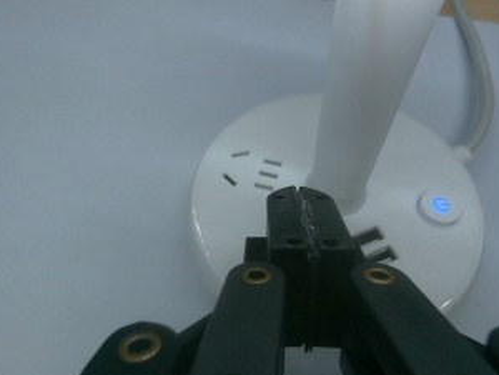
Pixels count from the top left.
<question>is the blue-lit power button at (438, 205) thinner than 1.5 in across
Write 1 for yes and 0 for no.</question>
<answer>1</answer>
